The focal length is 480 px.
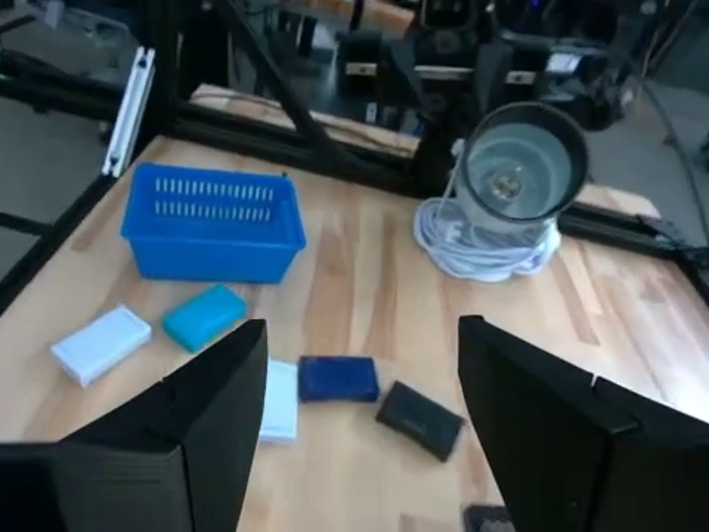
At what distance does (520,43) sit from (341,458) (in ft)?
1.25

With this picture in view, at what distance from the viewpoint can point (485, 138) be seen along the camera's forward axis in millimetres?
483

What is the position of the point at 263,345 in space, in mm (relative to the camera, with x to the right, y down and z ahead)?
(-19, 17, 100)

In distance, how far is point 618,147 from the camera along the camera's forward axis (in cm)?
332.9

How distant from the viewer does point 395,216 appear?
0.60 meters

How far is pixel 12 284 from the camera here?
0.37 m

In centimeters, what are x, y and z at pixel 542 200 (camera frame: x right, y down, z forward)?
(18.0, -6.3, 47.1)

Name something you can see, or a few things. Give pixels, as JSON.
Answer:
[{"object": "coiled cable", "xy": [485, 244]}]

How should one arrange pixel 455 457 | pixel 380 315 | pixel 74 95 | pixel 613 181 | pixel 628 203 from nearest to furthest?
pixel 455 457, pixel 380 315, pixel 74 95, pixel 628 203, pixel 613 181

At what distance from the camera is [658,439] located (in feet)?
0.19

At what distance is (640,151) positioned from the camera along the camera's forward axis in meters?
3.34

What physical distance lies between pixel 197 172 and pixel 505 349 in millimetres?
441

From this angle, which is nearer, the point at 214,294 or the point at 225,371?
the point at 225,371

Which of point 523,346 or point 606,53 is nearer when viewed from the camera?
point 523,346

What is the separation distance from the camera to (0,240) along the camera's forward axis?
148.9 cm

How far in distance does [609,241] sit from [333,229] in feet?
1.29

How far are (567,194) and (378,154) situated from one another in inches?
11.32

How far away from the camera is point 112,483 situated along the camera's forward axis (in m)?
0.04
